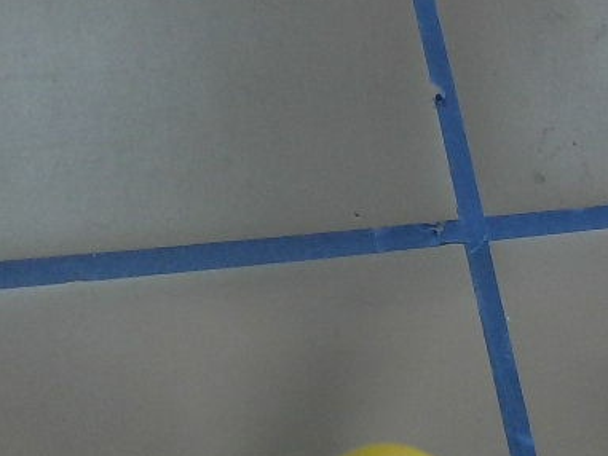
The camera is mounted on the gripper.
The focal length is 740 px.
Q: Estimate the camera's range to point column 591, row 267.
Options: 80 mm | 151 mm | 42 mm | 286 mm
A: 286 mm
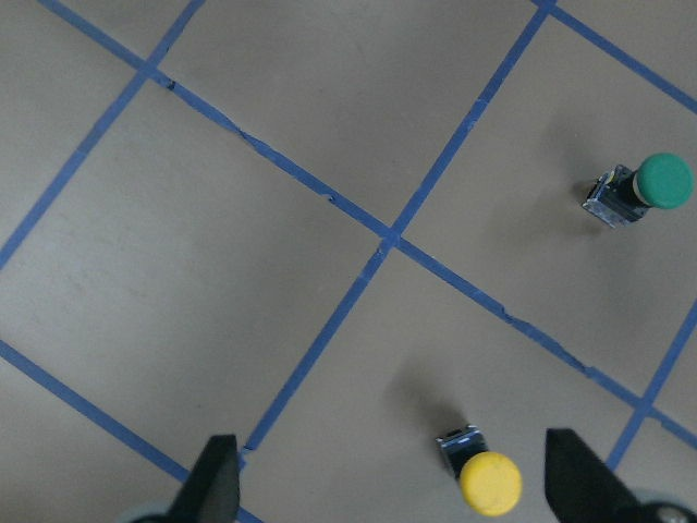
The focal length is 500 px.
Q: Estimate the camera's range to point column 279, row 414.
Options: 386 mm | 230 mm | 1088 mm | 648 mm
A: 386 mm
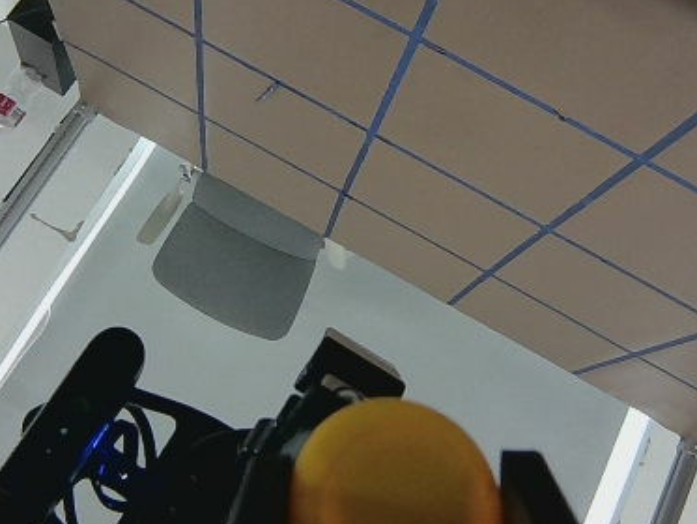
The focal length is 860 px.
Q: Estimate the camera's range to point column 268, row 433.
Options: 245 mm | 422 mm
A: 245 mm
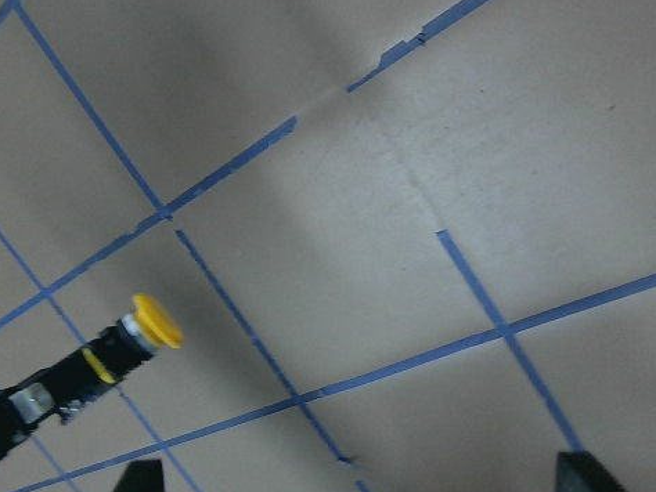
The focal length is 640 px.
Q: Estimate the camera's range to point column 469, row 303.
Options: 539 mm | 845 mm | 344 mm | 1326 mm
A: 539 mm
